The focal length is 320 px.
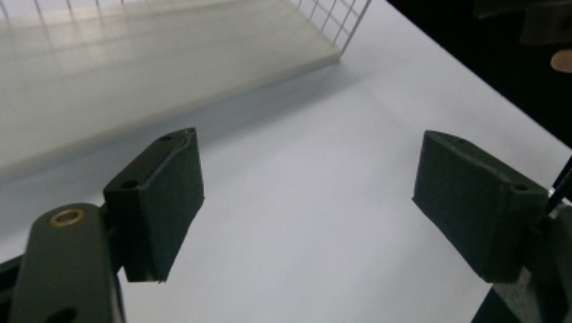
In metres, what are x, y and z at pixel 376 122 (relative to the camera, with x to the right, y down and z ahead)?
(0.107, -0.046, 0.374)

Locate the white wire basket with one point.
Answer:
(322,16)

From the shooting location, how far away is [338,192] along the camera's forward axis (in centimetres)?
30.0

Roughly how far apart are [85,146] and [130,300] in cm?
12.3

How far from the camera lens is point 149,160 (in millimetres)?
83

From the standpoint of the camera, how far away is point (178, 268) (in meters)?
0.221

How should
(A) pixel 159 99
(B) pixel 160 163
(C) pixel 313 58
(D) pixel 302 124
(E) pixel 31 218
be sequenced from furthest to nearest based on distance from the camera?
(C) pixel 313 58 → (D) pixel 302 124 → (A) pixel 159 99 → (E) pixel 31 218 → (B) pixel 160 163

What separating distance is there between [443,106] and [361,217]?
24.2 cm

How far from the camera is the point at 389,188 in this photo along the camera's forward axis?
321 mm

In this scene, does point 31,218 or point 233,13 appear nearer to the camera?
point 31,218

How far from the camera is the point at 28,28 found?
283mm

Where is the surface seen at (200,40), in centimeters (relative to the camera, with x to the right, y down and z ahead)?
(-9.3, -13.2, 34.2)

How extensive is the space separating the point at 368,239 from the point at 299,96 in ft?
0.567

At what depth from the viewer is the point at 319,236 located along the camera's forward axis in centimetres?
26.8

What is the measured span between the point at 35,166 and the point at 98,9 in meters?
0.186

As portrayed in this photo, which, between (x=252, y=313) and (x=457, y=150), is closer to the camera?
(x=457, y=150)

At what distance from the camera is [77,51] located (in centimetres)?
28.5

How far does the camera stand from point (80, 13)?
1.022 ft
